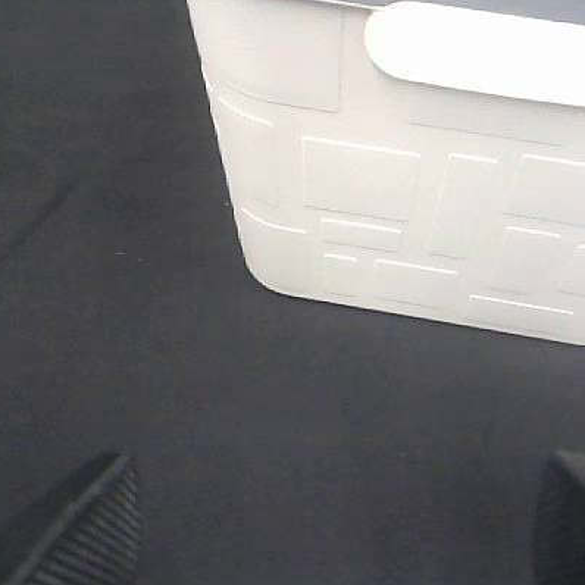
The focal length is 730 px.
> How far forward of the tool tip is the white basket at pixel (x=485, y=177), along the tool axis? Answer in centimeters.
18.2
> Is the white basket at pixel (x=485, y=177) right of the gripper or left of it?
right
